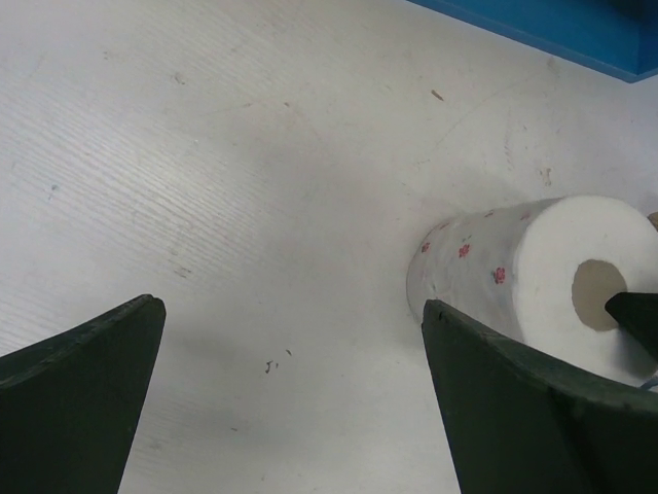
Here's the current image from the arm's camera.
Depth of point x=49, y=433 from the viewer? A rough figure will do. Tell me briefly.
The image puts point x=49, y=433 at a depth of 81 millimeters.

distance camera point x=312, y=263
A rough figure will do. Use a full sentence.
From the viewpoint of this photo, point x=312, y=263 is 305 millimeters away.

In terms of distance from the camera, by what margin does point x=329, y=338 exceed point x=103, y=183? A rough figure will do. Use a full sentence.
Relative to the camera, point x=329, y=338 is deeper than point x=103, y=183 by 55 millimeters.

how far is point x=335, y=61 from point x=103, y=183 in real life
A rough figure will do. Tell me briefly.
The estimated distance from point x=335, y=61 to point x=103, y=183 is 177 millimeters.

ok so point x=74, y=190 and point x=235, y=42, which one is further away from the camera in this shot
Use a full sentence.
Of point x=74, y=190 and point x=235, y=42, the more distant from the viewpoint is point x=235, y=42.

